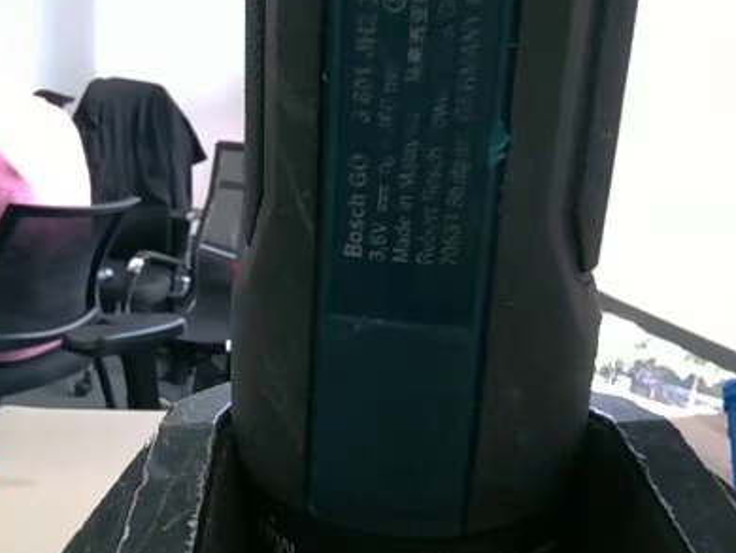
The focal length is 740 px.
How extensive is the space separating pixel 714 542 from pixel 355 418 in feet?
0.102

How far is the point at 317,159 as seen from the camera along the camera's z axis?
0.062 metres

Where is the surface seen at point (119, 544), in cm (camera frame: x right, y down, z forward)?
(-2.1, 2.3, 6.1)

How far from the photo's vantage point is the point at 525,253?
0.063 m

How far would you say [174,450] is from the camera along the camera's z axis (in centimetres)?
7.2

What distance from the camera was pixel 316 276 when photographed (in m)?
0.064

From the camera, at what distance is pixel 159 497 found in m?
0.065

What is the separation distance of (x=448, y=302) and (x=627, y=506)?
27 mm

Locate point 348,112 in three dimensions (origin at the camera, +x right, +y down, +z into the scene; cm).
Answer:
(-0.2, -1.3, 6.1)

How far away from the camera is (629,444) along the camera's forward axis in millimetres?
71

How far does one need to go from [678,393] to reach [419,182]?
1.258 meters

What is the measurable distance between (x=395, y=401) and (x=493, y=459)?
11 millimetres

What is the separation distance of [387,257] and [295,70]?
0.056 ft

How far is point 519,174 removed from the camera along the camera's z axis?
2.41 inches

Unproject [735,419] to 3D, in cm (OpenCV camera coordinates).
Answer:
(30.8, 12.0, 62.2)

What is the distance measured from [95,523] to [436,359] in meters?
0.033

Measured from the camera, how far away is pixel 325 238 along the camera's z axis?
2.49 inches

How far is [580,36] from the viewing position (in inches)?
2.40
